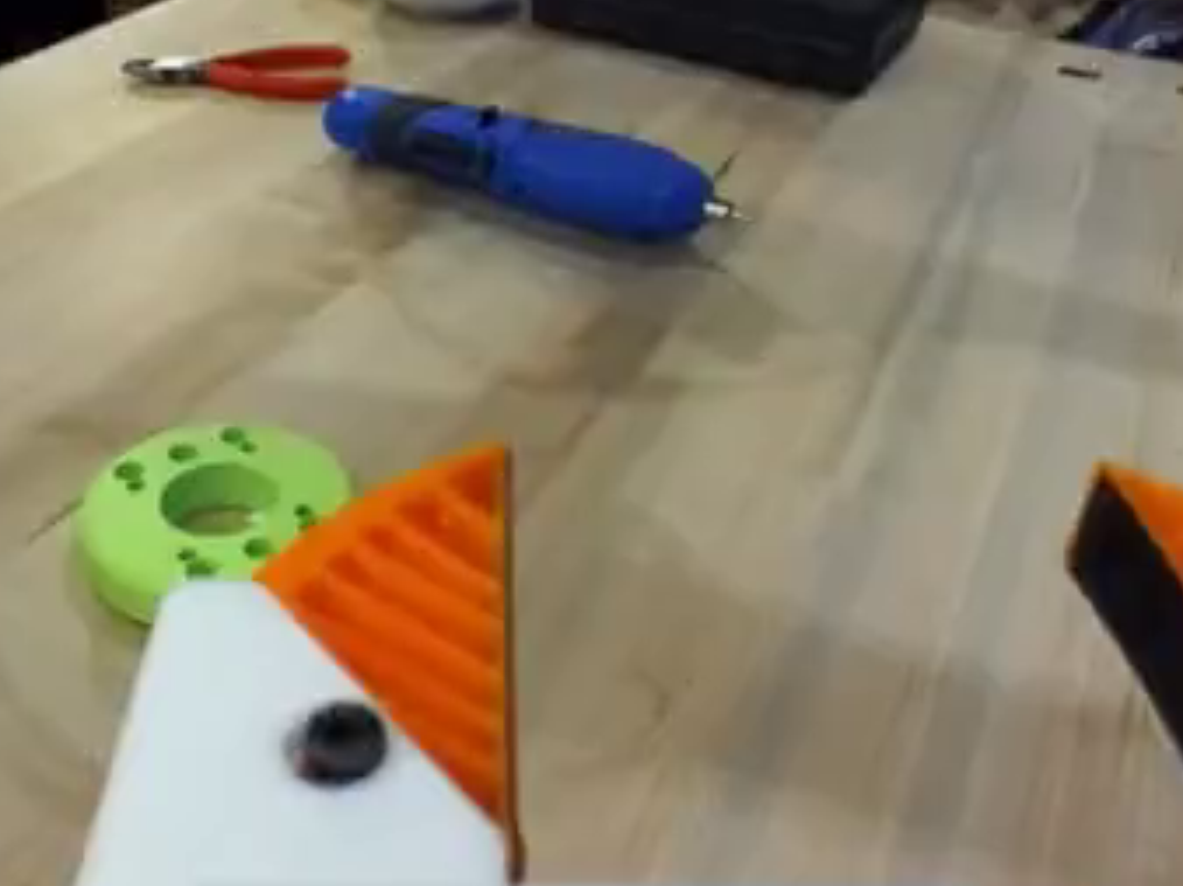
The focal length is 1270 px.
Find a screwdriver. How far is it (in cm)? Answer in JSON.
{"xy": [512, 159], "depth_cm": 60.9}
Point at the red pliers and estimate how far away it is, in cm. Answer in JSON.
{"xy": [243, 68], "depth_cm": 75.8}
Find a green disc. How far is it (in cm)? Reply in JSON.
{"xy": [215, 509], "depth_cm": 43.2}
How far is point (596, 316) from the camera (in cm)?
55.6
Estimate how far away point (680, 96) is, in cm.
77.3
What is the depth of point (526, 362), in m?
0.524
